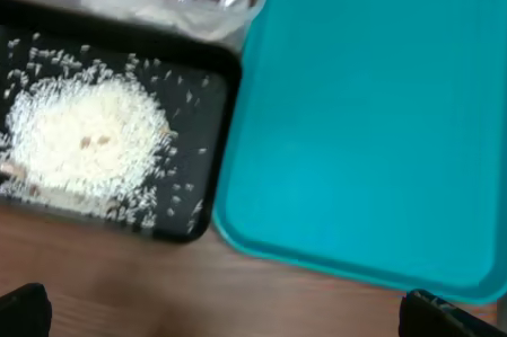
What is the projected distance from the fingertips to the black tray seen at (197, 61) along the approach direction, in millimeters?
I'd say 309 millimeters.

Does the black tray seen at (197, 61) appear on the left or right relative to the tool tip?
Left.

